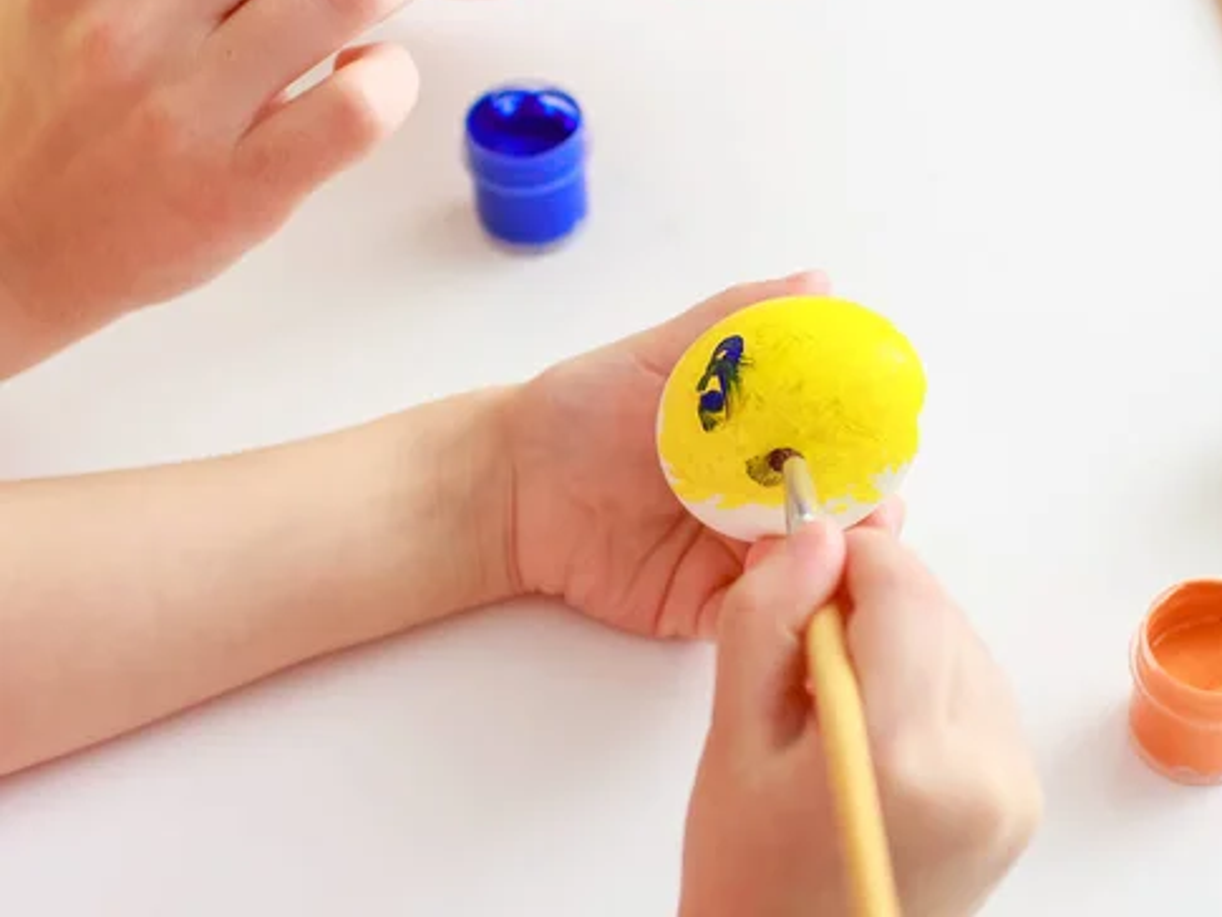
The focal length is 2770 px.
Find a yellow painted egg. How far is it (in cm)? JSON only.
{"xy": [789, 409], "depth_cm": 54.8}
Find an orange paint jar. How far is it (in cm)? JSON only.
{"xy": [1205, 681], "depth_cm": 58.1}
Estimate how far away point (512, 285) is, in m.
0.669
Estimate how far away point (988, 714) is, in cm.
50.9
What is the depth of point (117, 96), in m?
0.571
